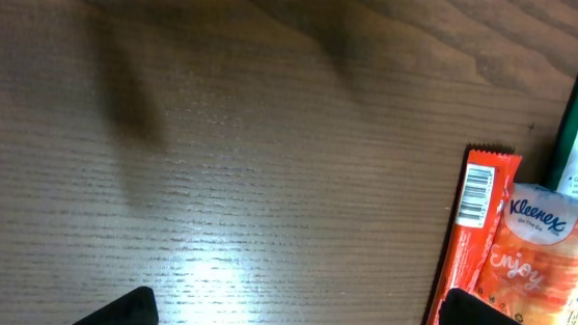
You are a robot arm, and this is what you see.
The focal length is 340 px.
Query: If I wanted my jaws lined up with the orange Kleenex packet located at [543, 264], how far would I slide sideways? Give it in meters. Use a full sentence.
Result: Compared with the fingertips, the orange Kleenex packet located at [543, 264] sits off to the side by 0.127 m to the right.
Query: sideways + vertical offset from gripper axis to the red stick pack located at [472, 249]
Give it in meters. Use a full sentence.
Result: It's 0.099 m to the right and 0.042 m down in the gripper's frame.
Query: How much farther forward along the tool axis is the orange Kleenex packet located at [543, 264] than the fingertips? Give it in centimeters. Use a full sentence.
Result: For the fingertips to be even with the orange Kleenex packet located at [543, 264], the arm must advance 6.6 cm.
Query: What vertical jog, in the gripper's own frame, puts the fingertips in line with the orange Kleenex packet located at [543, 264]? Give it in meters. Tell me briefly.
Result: You'd move 0.038 m down.
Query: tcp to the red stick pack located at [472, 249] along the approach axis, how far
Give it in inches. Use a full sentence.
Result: Projected onto the approach axis, the distance from the fingertips to the red stick pack located at [472, 249] comes to 3.3 in.
